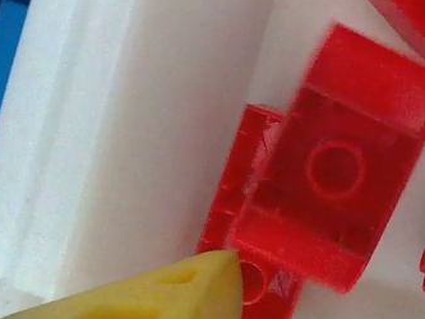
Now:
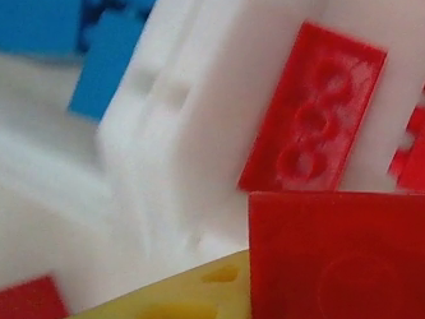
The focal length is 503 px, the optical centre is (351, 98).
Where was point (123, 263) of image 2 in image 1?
out of view
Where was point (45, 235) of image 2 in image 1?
out of view
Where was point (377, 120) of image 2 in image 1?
hidden
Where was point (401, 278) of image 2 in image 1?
moved
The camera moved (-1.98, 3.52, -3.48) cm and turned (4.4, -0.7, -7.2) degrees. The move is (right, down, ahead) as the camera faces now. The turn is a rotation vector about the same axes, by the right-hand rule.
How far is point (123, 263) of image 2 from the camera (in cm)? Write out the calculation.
Same point in image 1: out of view, so can't triangulate
Depth by eye ≈ 19.9 cm
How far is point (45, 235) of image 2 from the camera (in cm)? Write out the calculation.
Same point in image 1: out of view, so can't triangulate
Depth by eye ≈ 20.3 cm
